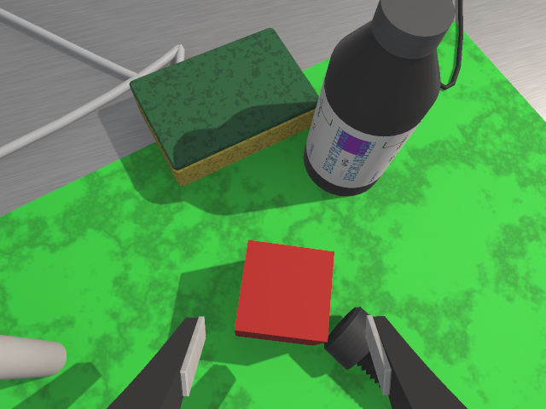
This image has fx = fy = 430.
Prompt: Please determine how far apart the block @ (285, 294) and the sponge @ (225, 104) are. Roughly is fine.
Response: 12 centimetres

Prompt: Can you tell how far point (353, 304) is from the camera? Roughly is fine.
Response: 26 centimetres

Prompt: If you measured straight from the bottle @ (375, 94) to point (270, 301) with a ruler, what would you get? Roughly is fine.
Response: 11 centimetres

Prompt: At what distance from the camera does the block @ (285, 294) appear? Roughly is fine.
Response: 22 centimetres

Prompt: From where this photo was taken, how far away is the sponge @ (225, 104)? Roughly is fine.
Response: 27 centimetres

